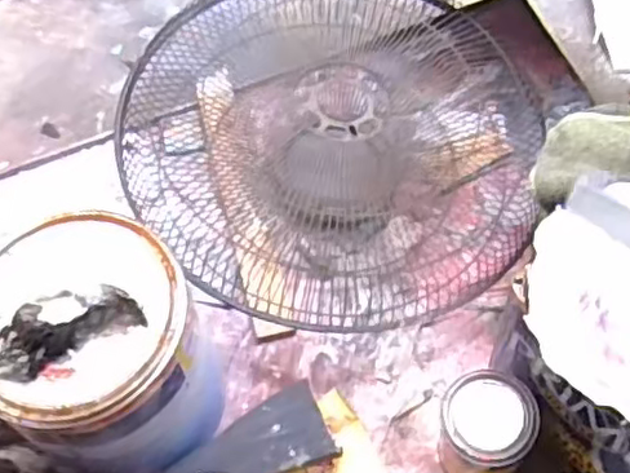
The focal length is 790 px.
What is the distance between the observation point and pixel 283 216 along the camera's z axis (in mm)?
802

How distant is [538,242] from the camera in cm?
51.6

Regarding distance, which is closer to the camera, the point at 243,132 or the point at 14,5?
the point at 243,132

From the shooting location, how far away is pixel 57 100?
1871mm

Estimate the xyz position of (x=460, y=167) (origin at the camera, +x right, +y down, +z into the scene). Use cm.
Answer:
(15.6, -7.5, 84.2)

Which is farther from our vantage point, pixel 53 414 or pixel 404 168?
pixel 404 168

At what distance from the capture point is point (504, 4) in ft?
2.99

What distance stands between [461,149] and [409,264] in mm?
151

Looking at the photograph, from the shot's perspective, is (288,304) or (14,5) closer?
(288,304)

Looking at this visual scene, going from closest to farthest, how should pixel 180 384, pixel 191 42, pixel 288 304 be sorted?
pixel 180 384 → pixel 288 304 → pixel 191 42

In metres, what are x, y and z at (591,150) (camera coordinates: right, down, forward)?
(0.211, -0.066, 0.596)

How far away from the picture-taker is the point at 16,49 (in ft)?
6.21

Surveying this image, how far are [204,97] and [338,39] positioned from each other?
16.5 cm

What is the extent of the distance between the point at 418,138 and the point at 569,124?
259 mm

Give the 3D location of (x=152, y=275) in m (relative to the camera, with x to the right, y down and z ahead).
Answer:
(-0.116, 0.028, 0.569)

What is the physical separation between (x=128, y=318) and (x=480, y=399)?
27.0cm

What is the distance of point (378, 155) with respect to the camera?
0.84 metres

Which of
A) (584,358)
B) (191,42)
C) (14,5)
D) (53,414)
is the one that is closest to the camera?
(584,358)

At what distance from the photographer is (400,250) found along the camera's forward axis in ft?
2.61

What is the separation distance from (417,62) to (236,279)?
326mm

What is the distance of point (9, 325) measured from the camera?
0.56m

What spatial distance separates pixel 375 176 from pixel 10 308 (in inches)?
15.88

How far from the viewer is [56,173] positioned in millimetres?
860
